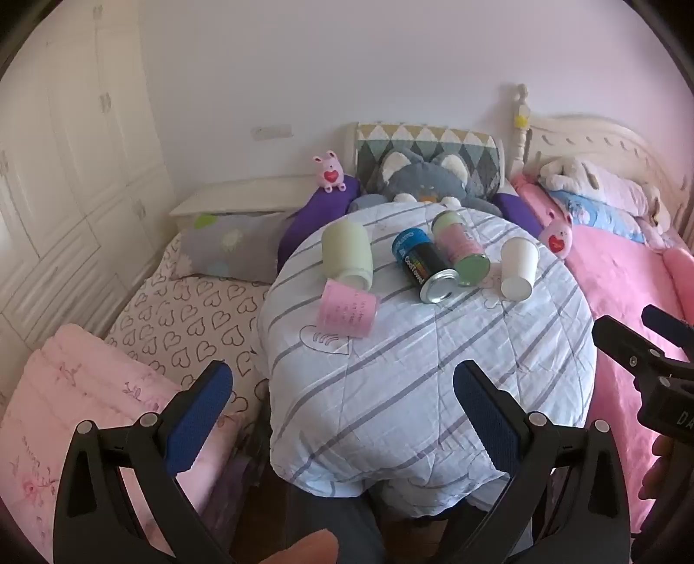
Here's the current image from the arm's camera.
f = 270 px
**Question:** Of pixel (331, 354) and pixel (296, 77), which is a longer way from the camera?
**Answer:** Pixel (296, 77) is further.

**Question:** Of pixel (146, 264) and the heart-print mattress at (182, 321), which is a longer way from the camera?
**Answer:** Pixel (146, 264) is further.

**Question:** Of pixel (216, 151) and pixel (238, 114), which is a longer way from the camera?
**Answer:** Pixel (216, 151) is further.

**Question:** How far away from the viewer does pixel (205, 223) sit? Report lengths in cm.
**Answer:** 120.3 centimeters from the camera.

